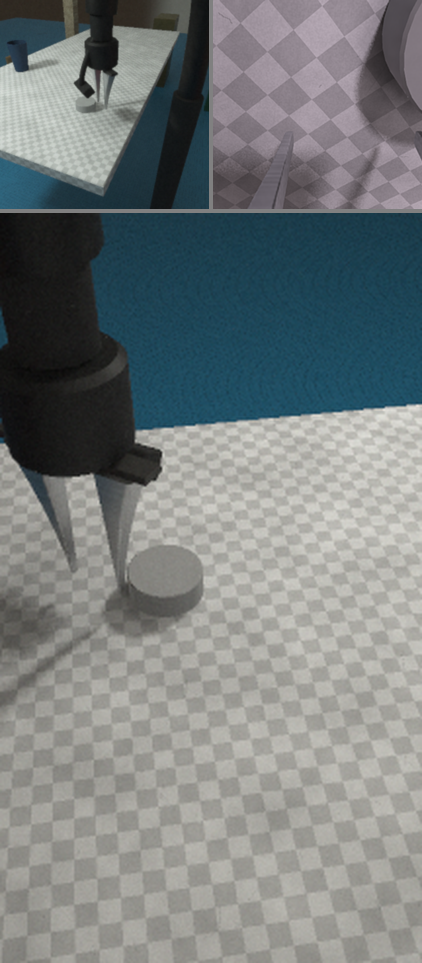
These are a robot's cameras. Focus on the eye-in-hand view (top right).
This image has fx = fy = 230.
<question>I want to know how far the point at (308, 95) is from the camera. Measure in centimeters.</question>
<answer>9.3 cm</answer>
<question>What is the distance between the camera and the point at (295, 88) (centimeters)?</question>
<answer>9.1 cm</answer>
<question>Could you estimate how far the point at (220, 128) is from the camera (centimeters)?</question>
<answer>10.2 cm</answer>
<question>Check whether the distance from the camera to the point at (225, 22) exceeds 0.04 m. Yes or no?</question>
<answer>yes</answer>
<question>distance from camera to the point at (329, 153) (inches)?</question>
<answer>4.3 in</answer>
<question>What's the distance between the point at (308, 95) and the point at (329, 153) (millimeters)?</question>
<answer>32 mm</answer>
